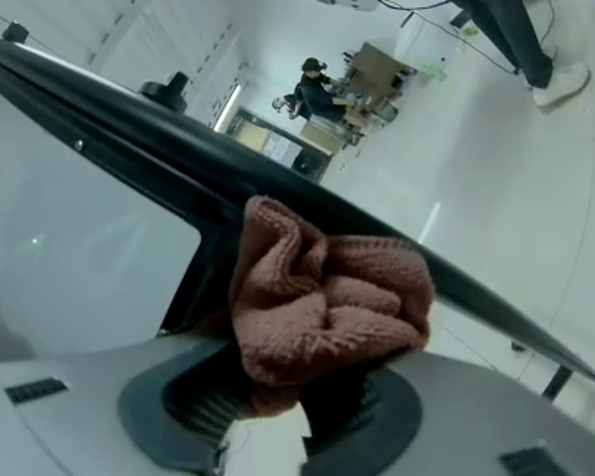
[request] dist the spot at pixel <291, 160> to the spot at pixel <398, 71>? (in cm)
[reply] They're about 295.7 cm apart.
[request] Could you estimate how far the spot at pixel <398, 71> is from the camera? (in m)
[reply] It's about 2.305 m away.
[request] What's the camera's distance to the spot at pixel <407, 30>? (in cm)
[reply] The depth is 142.4 cm.
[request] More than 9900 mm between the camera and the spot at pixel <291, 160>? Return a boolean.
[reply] False
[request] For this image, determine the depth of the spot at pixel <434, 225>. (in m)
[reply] Close to 1.121 m.
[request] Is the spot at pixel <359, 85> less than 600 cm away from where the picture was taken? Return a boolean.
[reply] True
